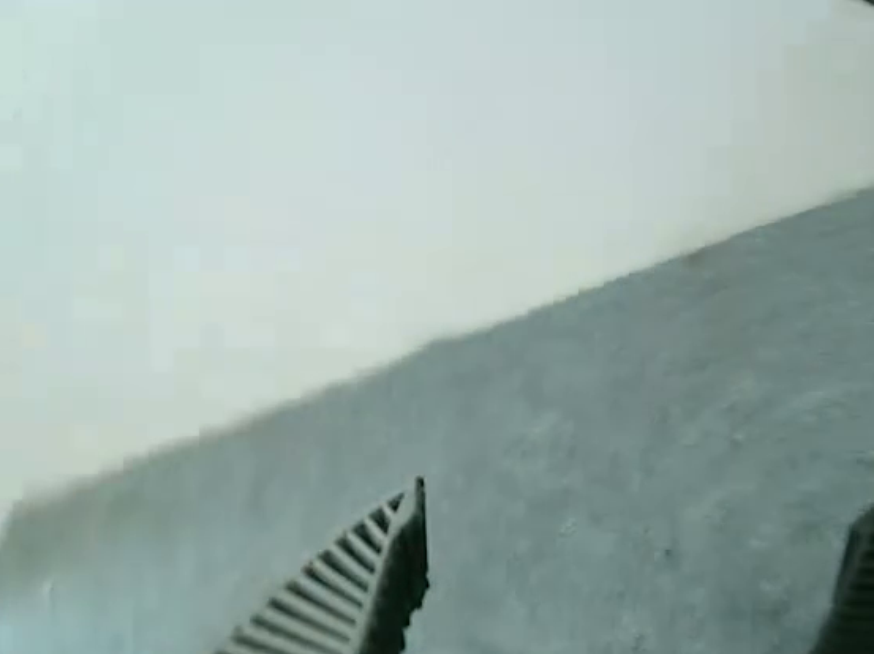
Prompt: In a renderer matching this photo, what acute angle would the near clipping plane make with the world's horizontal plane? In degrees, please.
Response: 57

